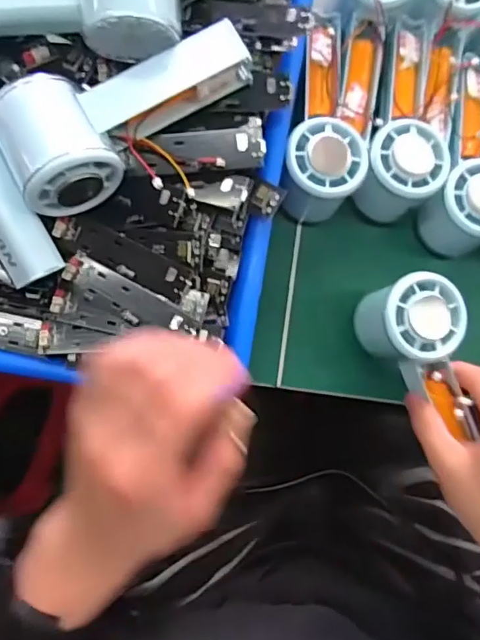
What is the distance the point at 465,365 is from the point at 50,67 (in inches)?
13.05

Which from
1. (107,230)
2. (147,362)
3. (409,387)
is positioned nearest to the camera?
(147,362)

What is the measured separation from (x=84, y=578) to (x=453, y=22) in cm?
45.3

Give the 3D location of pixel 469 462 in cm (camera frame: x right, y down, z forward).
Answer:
(14.3, 8.9, 31.4)

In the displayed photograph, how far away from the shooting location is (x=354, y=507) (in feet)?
1.406

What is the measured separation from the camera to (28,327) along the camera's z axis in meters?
0.330

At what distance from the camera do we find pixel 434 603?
395 mm

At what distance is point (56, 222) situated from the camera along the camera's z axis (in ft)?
1.081

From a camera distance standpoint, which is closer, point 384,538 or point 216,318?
point 216,318

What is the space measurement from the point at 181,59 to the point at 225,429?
21.2cm

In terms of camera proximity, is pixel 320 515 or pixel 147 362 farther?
pixel 320 515

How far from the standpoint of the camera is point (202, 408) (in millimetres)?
243

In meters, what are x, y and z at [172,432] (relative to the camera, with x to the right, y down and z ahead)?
(-0.032, 0.053, 0.240)

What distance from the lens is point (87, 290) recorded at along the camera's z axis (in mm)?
331

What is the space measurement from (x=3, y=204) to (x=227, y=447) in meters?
0.192

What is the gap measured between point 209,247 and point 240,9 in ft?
0.489

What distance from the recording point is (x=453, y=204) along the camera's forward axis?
0.360 m

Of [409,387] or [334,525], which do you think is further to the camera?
[334,525]

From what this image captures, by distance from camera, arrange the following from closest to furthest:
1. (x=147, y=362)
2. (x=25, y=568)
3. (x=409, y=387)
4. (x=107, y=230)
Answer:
(x=147, y=362) < (x=25, y=568) < (x=107, y=230) < (x=409, y=387)

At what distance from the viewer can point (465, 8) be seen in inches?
14.74

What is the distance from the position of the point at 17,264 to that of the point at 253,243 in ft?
0.482

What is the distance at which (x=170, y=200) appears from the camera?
1.063ft

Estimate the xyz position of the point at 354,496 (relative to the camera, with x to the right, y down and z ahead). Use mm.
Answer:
(97, 150, 430)
